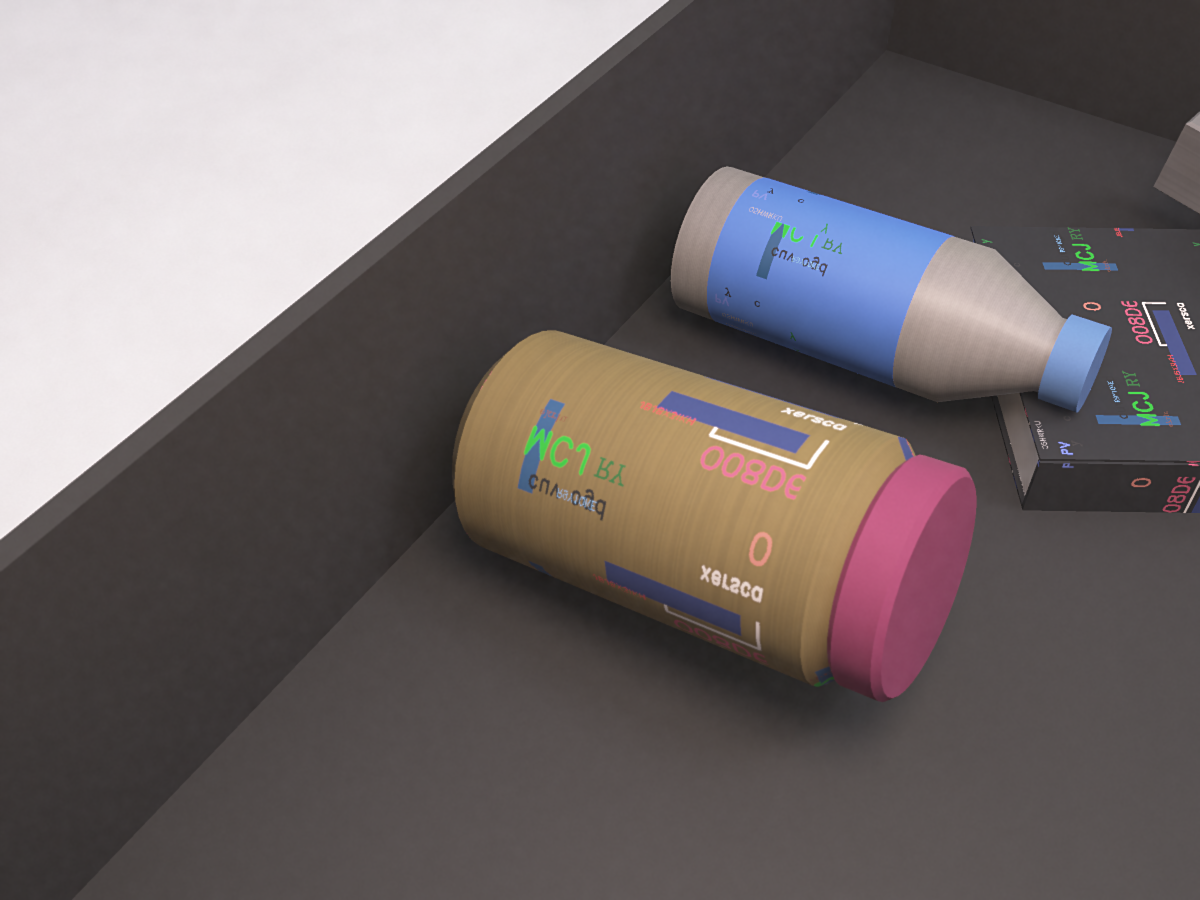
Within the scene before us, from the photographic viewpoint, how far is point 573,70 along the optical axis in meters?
0.645

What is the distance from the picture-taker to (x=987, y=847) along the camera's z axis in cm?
36.6

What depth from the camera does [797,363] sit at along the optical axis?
1.640ft

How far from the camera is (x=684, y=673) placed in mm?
404

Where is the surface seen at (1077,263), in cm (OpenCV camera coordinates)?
(18.1, -7.1, 50.3)

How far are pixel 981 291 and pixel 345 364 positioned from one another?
0.209 m

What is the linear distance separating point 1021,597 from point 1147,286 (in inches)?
5.73

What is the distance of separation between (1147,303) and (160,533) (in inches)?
14.07

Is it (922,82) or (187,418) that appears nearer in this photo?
(187,418)

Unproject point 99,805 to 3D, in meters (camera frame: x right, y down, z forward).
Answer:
(-0.131, 0.093, 0.346)

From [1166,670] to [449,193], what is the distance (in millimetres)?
260

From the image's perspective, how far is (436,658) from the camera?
40.7 cm

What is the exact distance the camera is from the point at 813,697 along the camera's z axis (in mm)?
399

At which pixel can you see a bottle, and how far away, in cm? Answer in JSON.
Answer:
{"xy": [876, 295], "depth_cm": 44.3}

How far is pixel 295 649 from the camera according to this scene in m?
0.400

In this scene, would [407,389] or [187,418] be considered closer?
[187,418]

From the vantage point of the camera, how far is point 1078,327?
0.433m

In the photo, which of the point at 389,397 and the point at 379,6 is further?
the point at 379,6
